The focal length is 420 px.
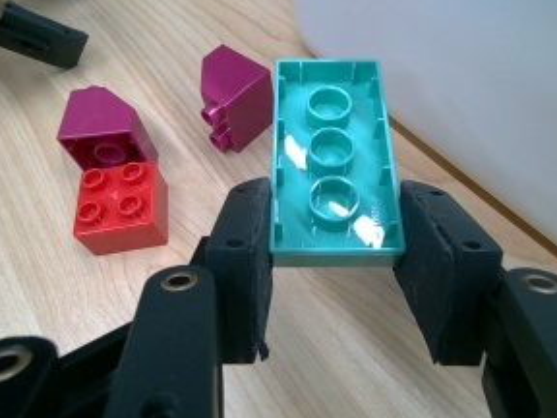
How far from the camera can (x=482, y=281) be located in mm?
72

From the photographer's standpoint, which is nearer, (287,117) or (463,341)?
(463,341)

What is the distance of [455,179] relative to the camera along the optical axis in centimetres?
18.3

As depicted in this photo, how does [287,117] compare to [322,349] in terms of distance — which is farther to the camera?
[322,349]

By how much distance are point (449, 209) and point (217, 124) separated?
125 millimetres

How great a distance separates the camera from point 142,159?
198mm

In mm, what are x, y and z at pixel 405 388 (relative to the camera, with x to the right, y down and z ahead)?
(44, 61, 142)

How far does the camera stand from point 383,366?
14.7cm

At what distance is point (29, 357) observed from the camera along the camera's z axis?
2.30 inches

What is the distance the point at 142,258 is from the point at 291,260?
0.102 meters

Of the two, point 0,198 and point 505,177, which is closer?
point 505,177

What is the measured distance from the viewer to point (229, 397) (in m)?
0.147

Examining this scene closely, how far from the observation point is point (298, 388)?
5.76 inches

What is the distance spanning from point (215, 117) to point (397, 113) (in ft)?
0.266

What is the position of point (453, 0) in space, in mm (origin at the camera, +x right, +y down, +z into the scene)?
(54, -64, 125)

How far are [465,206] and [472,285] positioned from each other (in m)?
0.115

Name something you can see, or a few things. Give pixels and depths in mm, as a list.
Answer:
- teal brick (333, 175): 110 mm
- white bin (519, 115): 130 mm
- red brick (122, 206): 168 mm

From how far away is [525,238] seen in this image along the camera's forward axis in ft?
0.543
